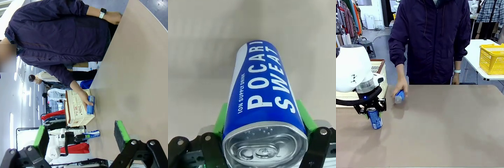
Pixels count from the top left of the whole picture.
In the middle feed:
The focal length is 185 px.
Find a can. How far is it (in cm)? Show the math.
Location: (263, 88)
Edges: (227, 107), (297, 105)
Span in the image = √((297 − 227)² + (107 − 105)²) = 70 px
Real span ≈ 4.5 cm
Depth = focal length × real span ÷ span in the image = 185 × 4.5 ÷ 70 = 11.9 cm
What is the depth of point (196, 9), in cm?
19.4
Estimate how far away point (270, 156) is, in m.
0.10
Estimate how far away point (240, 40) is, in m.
0.21
